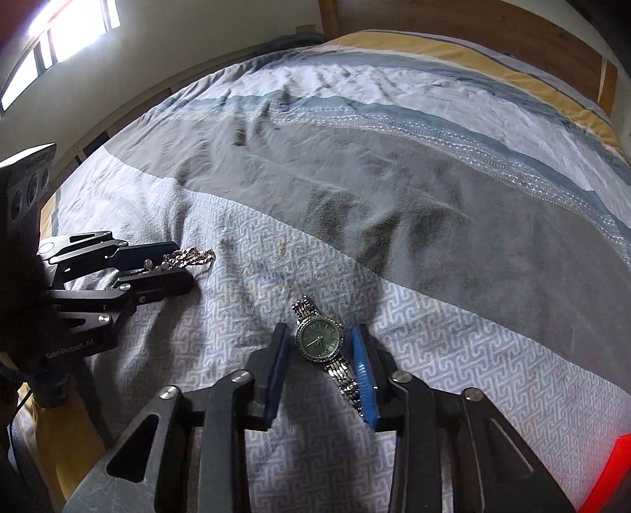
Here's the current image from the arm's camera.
how wide would u say the green dial is
Use mm.

19

